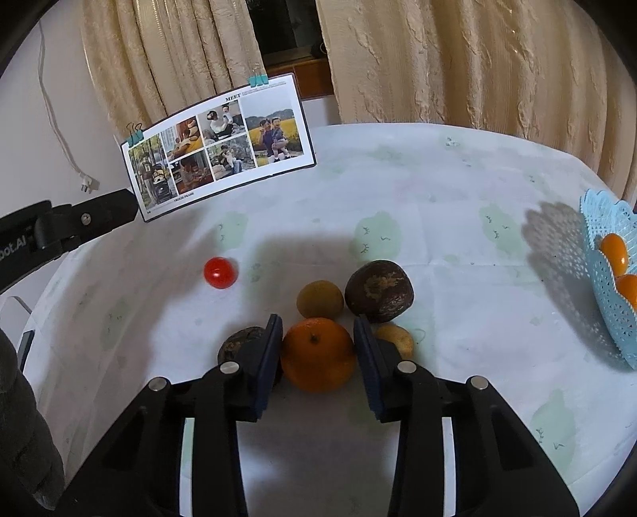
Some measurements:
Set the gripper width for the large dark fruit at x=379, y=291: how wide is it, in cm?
Something like 4.0 centimetres.
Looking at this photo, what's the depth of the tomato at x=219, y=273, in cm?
I'd say 18.0 centimetres.
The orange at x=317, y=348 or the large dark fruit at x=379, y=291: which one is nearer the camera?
Should be the orange.
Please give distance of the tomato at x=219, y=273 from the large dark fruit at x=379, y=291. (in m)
It's about 0.119 metres.
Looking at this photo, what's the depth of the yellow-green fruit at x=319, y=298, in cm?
The camera is 14.6 centimetres from the yellow-green fruit at x=319, y=298.
